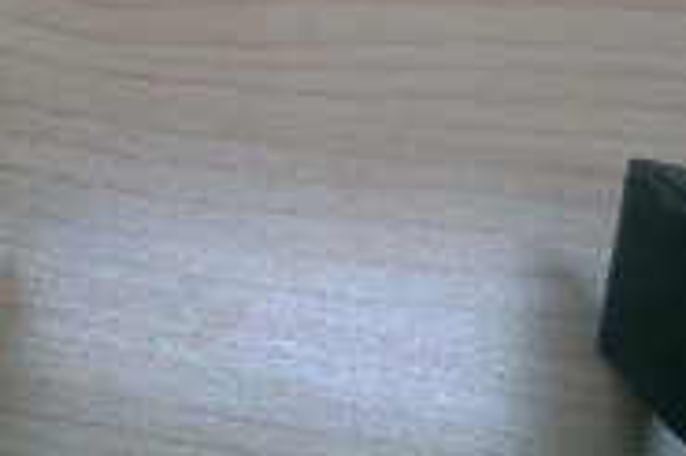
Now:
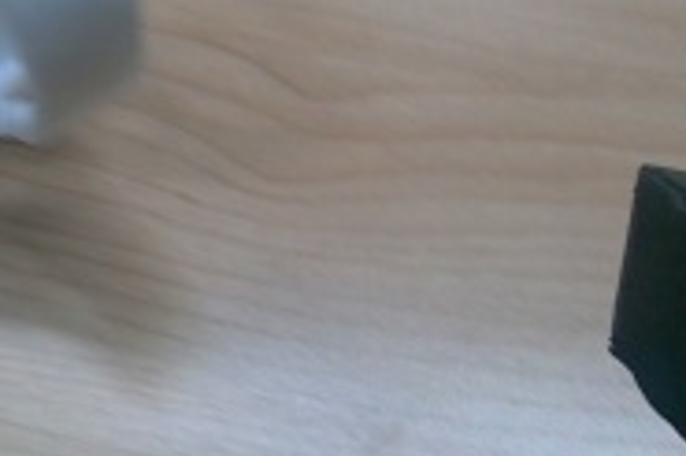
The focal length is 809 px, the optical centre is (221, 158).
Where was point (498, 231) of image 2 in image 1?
[401, 42]
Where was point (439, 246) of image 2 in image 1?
[319, 62]
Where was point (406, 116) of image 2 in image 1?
out of view
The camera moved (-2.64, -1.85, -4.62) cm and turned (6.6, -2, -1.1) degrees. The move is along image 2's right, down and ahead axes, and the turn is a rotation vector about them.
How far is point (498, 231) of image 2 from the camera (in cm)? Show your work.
In image 1: (401, 42)
Lens distortion: small
Corrected for the turn = (401, 42) rotated by (-6.6, 2, 1.1) degrees = (430, 139)
Parallax in y = 139 - 231 = -92 px
Pixels from centre = 139 - 158 = -19 px
Depth = (focal length * move down - pixels from centre * move ahead) / parallax = (809 * (-1.85) - (-19) * (-4.62)) / (-92) = (-1496.65 - 87.78) / (-92) = -1584.43 / (-92) = 17.2 cm
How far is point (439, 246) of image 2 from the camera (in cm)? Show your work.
In image 1: (319, 62)
Lens distortion: small
Corrected for the turn = (319, 62) rotated by (-6.6, 2, 1.1) degrees = (348, 158)
Parallax in x = 348 - 439 = -91 px
Pixels from centre = 348 - 221 = 127 px
Depth = (focal length * move right - pixels from centre * move ahead) / parallax = (809 * (-2.64) - 127 * (-4.62)) / (-91) = (-2135.76 - (-586.74)) / (-91) = -1549.02 / (-91) = 17.0 cm
